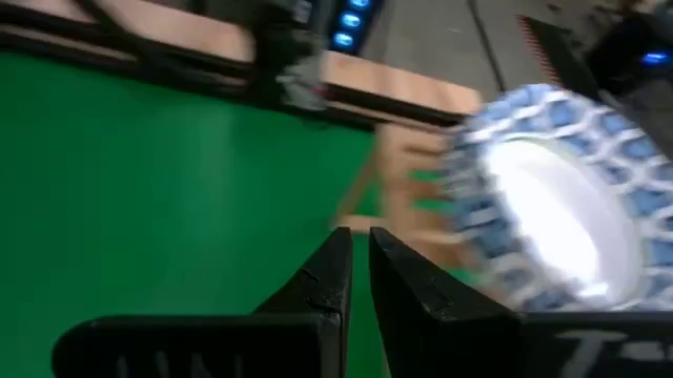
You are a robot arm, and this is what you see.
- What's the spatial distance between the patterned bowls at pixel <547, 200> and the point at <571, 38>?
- Looks like 3487 mm.
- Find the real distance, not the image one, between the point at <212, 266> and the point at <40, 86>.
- I'd say 303 mm.
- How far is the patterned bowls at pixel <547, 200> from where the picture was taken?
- 211 mm from the camera.
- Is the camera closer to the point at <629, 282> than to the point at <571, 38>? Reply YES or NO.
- YES
